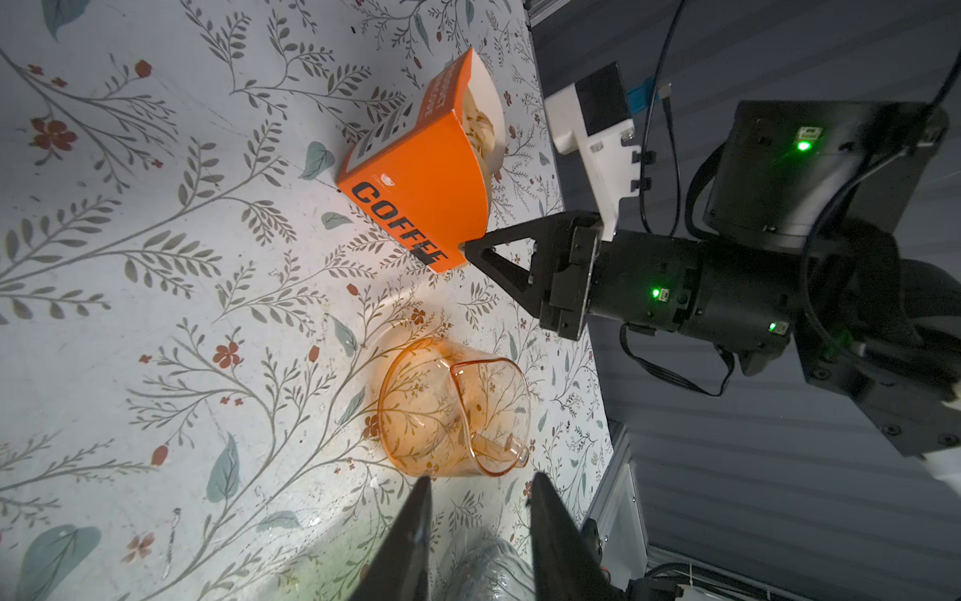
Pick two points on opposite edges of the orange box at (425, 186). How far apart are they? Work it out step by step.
True size ≈ 12.0 cm
Edge pixels: (385, 230), (500, 107)
Size in the image = √((500 − 385)² + (230 − 107)²) = 168 px
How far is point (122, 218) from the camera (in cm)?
16.2
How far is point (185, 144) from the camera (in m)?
0.18
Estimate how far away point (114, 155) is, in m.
0.16
